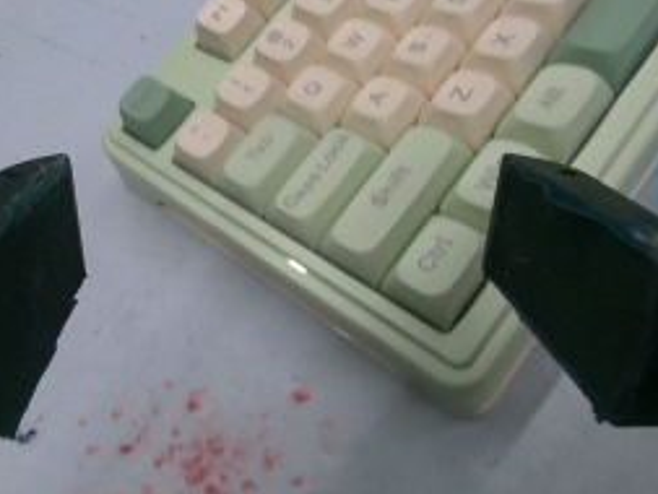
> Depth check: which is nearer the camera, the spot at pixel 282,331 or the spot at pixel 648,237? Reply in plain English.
The nearer one is the spot at pixel 648,237.
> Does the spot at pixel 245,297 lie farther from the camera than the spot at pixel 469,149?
yes
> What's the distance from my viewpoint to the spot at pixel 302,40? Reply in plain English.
16.4cm.
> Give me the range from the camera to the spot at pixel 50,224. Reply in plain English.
It's roughly 8.7cm from the lens.
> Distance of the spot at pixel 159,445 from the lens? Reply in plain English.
That's 15.7cm.
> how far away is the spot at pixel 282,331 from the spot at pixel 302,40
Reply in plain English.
It's about 8.5cm.
